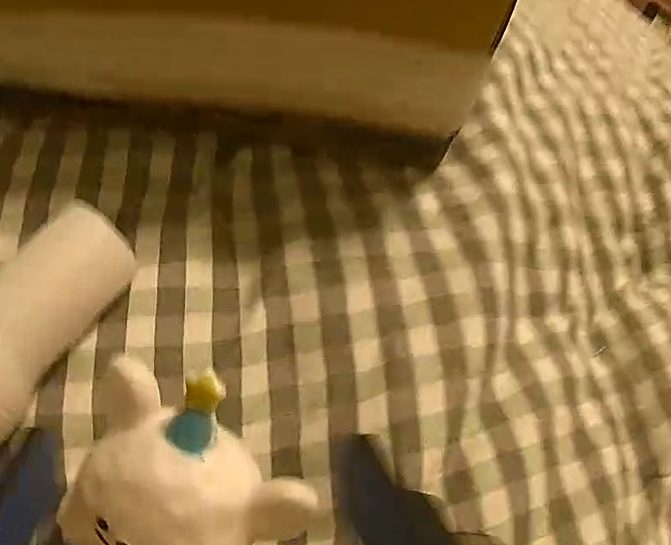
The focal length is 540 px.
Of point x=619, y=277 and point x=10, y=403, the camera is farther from point x=619, y=277.
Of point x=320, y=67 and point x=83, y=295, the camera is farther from point x=320, y=67.
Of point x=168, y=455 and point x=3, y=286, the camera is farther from point x=3, y=286.
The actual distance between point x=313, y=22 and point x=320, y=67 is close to 0.02 m.
